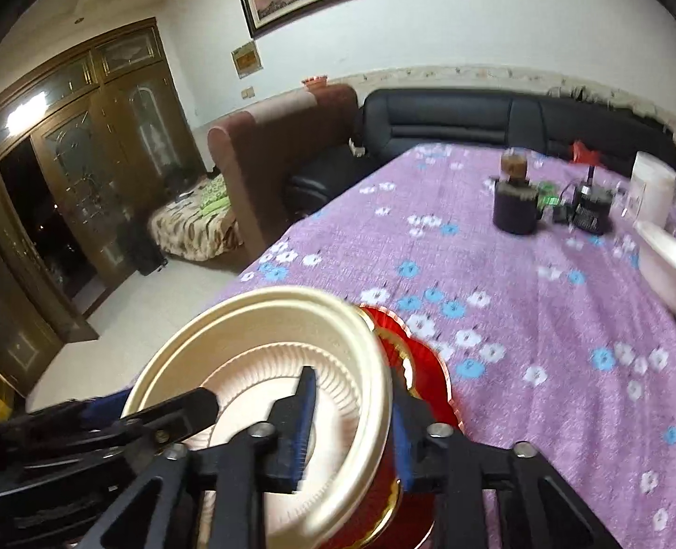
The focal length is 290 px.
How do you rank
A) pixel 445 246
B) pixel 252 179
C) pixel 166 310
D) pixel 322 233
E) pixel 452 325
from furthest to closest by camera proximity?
pixel 166 310
pixel 252 179
pixel 322 233
pixel 445 246
pixel 452 325

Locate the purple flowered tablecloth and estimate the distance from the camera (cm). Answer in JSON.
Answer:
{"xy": [562, 351], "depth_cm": 16.8}

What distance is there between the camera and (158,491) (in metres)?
0.05

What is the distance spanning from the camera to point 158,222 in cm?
202.4

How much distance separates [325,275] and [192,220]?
172.0cm

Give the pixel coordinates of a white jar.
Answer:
[651, 187]

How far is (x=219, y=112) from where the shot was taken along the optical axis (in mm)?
2331

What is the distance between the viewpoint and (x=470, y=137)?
1153 millimetres

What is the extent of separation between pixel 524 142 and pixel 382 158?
0.73 m

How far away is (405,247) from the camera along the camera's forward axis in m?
0.31

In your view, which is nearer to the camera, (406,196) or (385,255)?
(385,255)

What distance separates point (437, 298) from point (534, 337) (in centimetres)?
9.4

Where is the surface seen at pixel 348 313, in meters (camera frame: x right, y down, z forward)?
(0.004, 0.017, 0.122)

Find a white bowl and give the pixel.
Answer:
[674, 276]

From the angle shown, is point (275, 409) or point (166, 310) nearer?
point (275, 409)

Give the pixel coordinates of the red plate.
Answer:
(421, 370)

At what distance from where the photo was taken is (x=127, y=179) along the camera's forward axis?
7.122 feet

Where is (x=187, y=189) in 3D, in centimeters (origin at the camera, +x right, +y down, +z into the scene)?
(-147.2, -86.1, 247.0)

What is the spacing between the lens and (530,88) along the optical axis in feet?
3.28

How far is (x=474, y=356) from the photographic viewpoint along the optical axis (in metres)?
0.19

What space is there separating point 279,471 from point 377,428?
0.105ft
